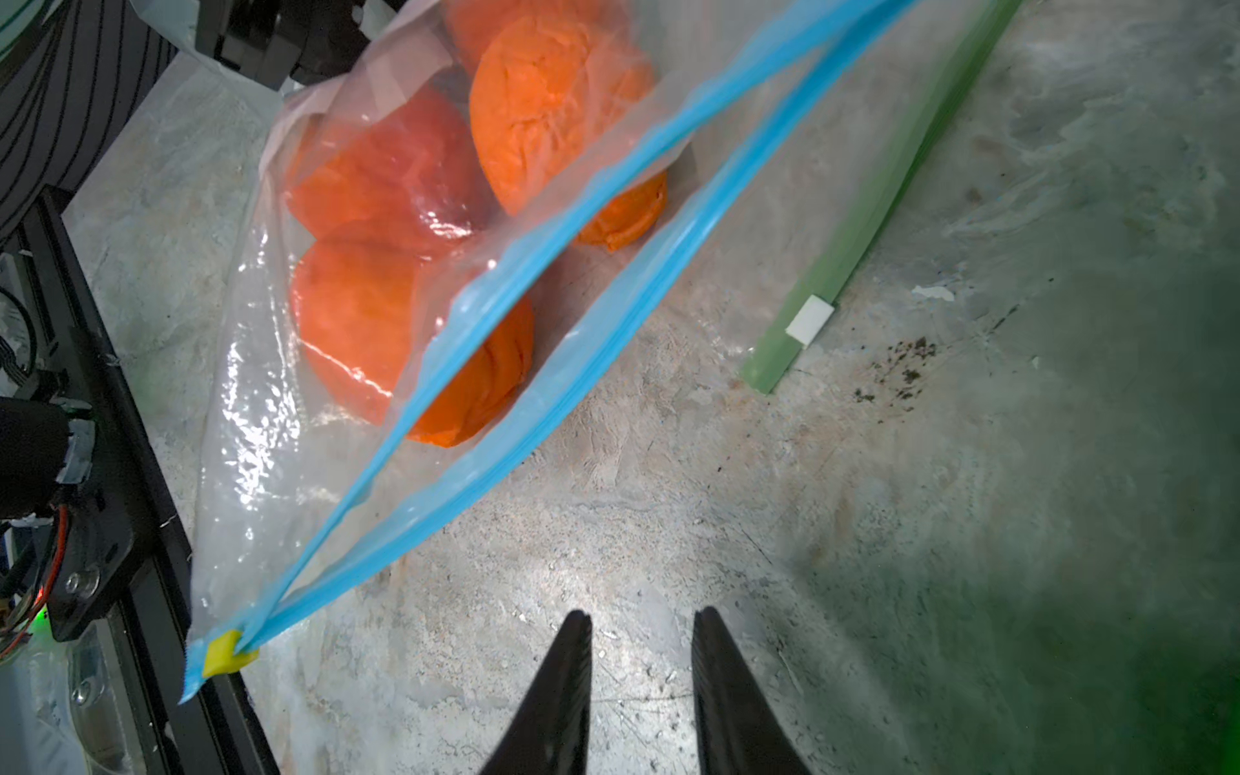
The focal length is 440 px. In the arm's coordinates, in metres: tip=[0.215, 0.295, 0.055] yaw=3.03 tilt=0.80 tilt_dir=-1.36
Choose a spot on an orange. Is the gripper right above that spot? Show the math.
Orange: pixel (562, 76)
Going straight down, the gripper lands at: (681, 596)
Error right in the image ≈ -0.017 m
Error up in the image ≈ 0.133 m
Image right, in the arm's axes = (cos(yaw), sin(yaw)) = (cos(3.03), sin(3.03)) = (-0.994, 0.111)
Image up, in the arm's axes = (-sin(yaw), cos(yaw)) = (-0.111, -0.994)
Move = error right × image right + error up × image up = -0.017 × (-0.994, 0.111) + 0.133 × (-0.111, -0.994) = (0.002, -0.134) m
Goal = tip + move = (0.215, 0.295) + (0.002, -0.134) = (0.217, 0.161) m
Length of the move = √(0.002² + (-0.134)²) = 0.134 m
Lined up (within 0.02 m)? 0.134 ≥ 0.02, so no
